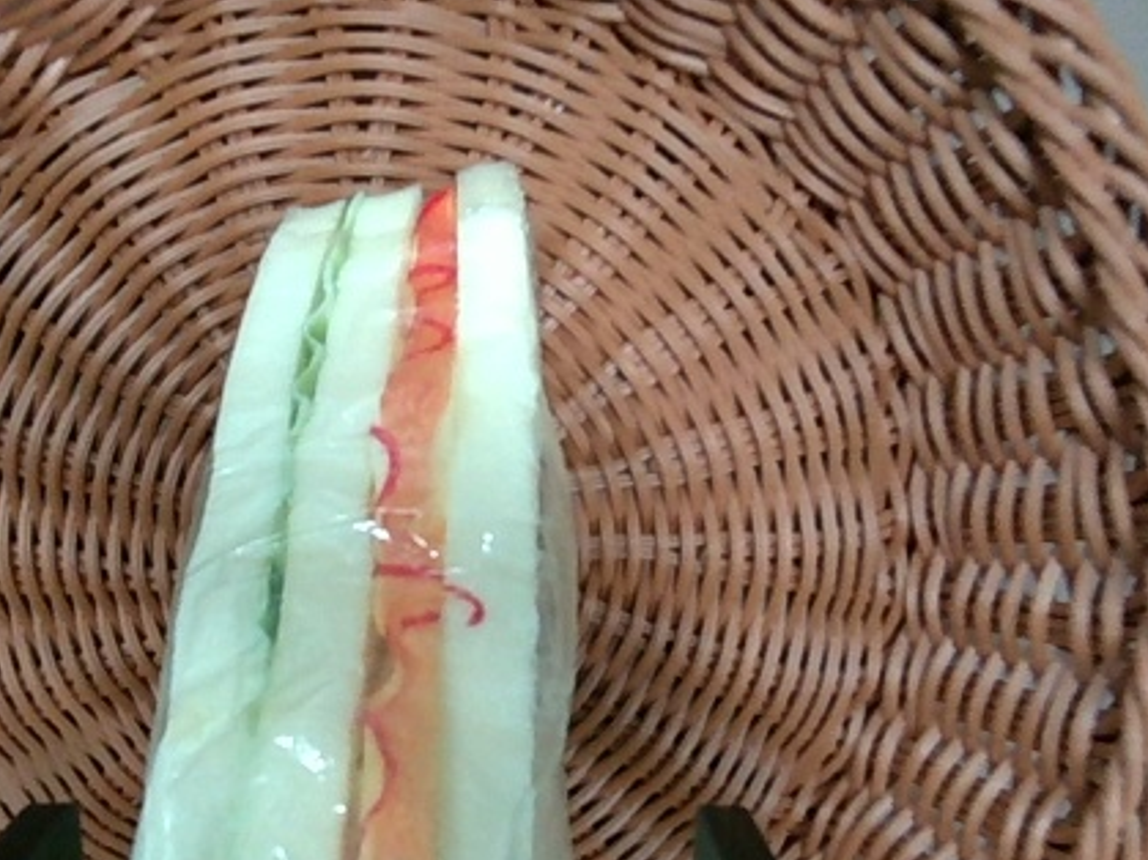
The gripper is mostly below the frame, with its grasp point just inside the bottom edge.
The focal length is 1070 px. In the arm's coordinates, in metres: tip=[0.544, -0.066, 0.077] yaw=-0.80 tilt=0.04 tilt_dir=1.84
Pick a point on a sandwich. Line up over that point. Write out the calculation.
Sandwich: pixel (357, 718)
Going straight down, the gripper lands at: (397, 825)
Error right in the picture ≈ -0.001 m
Error up in the picture ≈ 0.028 m
Picture right, in the arm's axes = (cos(yaw), sin(yaw)) = (cos(-0.80), sin(-0.80)) = (0.697, -0.717)
Picture up, in the arm's axes = (-sin(yaw), cos(yaw)) = (0.717, 0.697)
Move = error right × picture right + error up × picture up = -0.001 × (0.697, -0.717) + 0.028 × (0.717, 0.697) = (0.019, 0.020) m
Target = tip + move = (0.544, -0.066) + (0.019, 0.020) = (0.563, -0.046) m
Length of the move = √(0.019² + 0.020²) = 0.028 m
Lined up already (within 0.02 m)? 0.028 ≥ 0.02, so no
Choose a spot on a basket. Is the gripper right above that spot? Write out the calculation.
Basket: pixel (908, 310)
Going straight down, the gripper lands at: (397, 825)
Error right in the picture ≈ 0.094 m
Error up in the picture ≈ 0.078 m
Picture right, in the arm's axes = (cos(yaw), sin(yaw)) = (cos(-0.80), sin(-0.80)) = (0.697, -0.717)
Picture up, in the arm's axes = (-sin(yaw), cos(yaw)) = (0.717, 0.697)
Move = error right × picture right + error up × picture up = 0.094 × (0.697, -0.717) + 0.078 × (0.717, 0.697) = (0.121, -0.013) m
Target = tip + move = (0.544, -0.066) + (0.121, -0.013) = (0.665, -0.079) m
Length of the move = √(0.121² + (-0.013)²) = 0.122 m
Lined up (within 0.02 m)? 0.122 ≥ 0.02, so no
